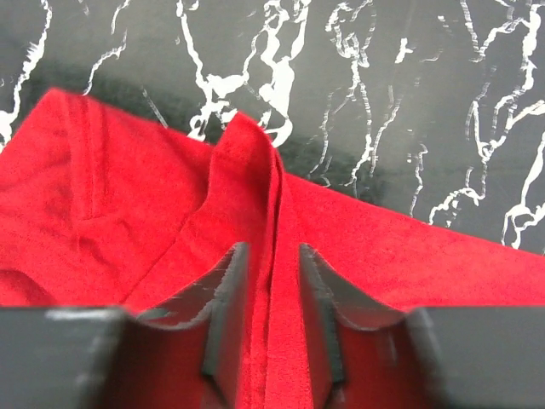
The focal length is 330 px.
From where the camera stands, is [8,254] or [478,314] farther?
[8,254]

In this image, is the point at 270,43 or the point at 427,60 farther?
the point at 427,60

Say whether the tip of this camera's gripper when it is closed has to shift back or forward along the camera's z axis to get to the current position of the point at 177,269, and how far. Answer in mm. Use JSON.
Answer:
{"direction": "forward", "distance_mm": 24}

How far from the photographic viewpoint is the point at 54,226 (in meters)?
0.159

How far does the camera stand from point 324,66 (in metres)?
0.195

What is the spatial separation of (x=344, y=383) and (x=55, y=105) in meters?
0.168

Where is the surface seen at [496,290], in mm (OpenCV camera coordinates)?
(151, 57, 226)

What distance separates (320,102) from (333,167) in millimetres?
39

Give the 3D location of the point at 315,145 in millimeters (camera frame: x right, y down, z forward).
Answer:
(23, -37, 197)

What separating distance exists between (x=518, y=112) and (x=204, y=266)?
0.772 feet

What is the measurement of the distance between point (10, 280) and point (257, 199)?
0.125 m

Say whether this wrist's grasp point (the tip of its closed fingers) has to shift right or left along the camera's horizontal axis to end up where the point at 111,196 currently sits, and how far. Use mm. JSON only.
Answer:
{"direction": "left", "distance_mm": 76}

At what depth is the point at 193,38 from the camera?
0.579 ft

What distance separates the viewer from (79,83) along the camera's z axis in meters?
0.165

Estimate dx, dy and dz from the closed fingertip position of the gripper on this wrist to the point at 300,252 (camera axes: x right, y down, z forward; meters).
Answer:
(0.011, -0.002, -0.016)

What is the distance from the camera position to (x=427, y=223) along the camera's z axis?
0.717 ft

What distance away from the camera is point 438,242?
0.208 meters

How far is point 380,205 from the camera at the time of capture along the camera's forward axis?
209 millimetres

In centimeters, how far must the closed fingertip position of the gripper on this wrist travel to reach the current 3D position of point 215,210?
4.1

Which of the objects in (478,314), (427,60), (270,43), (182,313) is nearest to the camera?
(478,314)

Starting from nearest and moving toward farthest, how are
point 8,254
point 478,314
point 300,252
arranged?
point 478,314, point 300,252, point 8,254

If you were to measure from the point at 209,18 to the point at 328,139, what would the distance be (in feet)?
0.305

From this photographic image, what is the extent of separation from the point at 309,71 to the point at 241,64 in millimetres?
40

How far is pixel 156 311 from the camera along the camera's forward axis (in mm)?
75

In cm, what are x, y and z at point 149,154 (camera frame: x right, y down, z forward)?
(-6.0, -2.5, 15.7)

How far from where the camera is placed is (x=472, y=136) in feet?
0.731

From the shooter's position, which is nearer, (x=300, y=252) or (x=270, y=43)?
(x=300, y=252)
